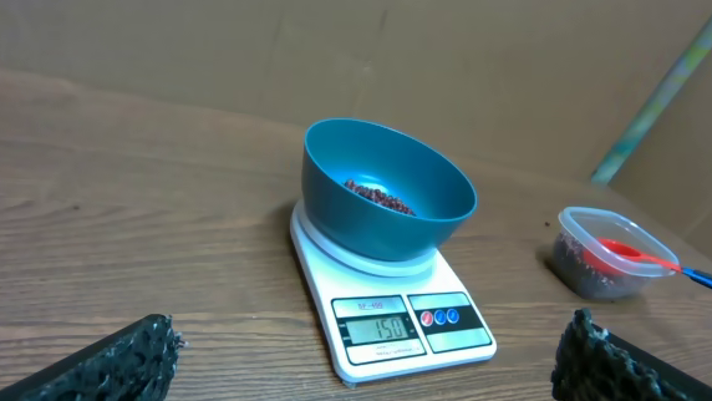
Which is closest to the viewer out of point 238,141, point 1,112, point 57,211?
point 57,211

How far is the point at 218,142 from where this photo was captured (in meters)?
0.503

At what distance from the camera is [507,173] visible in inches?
31.39

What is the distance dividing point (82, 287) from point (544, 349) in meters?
0.395

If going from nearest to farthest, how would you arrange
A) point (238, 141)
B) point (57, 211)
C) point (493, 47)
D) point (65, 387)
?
point (65, 387)
point (57, 211)
point (238, 141)
point (493, 47)

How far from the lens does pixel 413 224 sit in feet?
1.003

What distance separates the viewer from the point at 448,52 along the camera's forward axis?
2.147ft

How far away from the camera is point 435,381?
1.024ft

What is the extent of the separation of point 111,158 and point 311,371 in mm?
291

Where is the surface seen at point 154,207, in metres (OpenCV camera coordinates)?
(-0.179, 0.006, 0.369)

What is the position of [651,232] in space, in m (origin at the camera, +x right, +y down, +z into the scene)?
(0.640, 0.069, 0.840)

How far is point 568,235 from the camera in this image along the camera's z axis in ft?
1.619

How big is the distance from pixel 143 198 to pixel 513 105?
654mm

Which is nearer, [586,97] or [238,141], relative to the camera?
[238,141]

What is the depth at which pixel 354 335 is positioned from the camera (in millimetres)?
300

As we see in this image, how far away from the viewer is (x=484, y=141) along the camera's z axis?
2.592 feet

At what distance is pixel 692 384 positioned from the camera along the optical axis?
62 millimetres

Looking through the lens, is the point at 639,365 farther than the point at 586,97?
No

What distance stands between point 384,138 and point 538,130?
52.3cm

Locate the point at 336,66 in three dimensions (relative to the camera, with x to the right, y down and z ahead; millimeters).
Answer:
(-29, -202, 609)

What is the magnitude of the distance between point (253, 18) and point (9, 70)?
285 mm

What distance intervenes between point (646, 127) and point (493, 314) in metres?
0.854

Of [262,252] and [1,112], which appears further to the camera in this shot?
[1,112]
